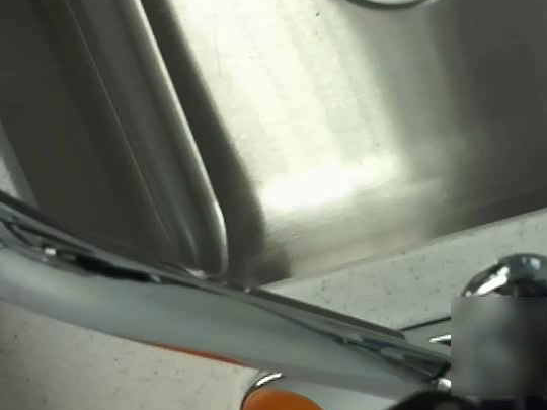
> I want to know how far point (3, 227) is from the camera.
Maybe 201 millimeters.
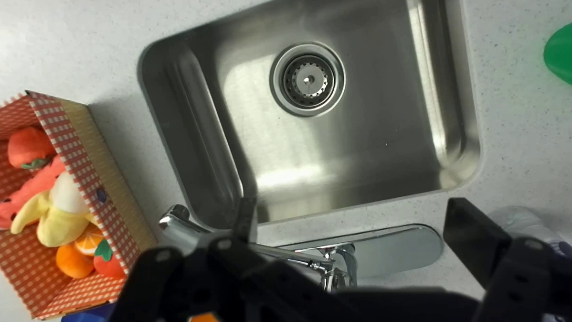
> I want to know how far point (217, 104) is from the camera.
Maybe 592 millimeters.
